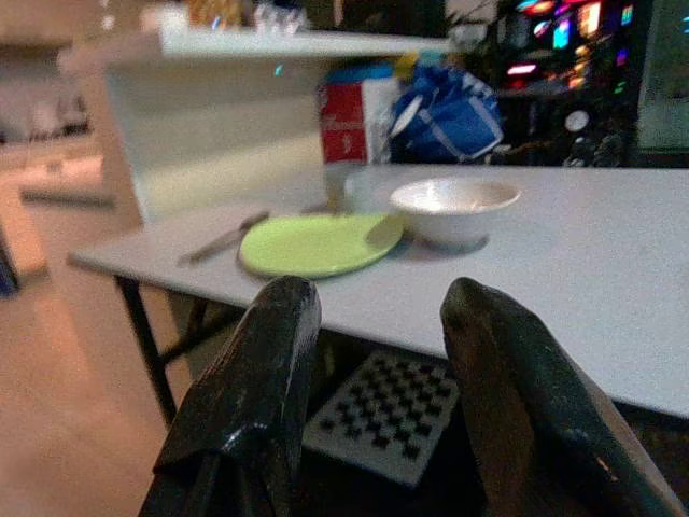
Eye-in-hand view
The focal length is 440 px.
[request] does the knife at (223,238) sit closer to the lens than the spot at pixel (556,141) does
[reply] yes
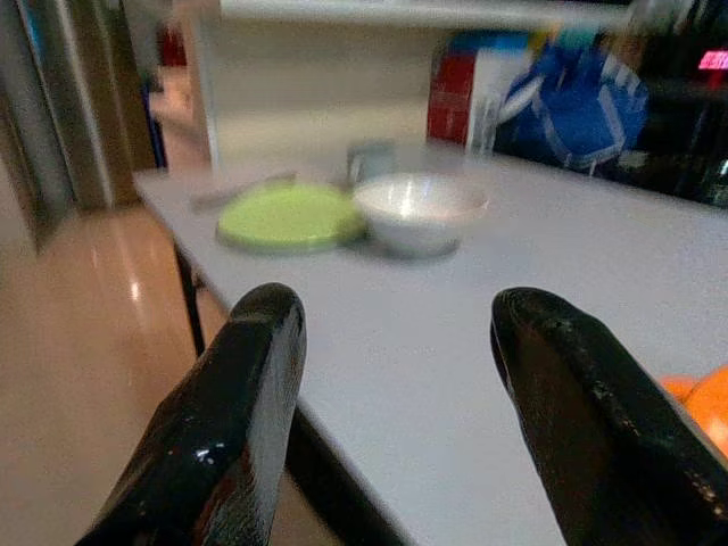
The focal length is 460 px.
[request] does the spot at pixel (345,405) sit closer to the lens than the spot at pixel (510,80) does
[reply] yes
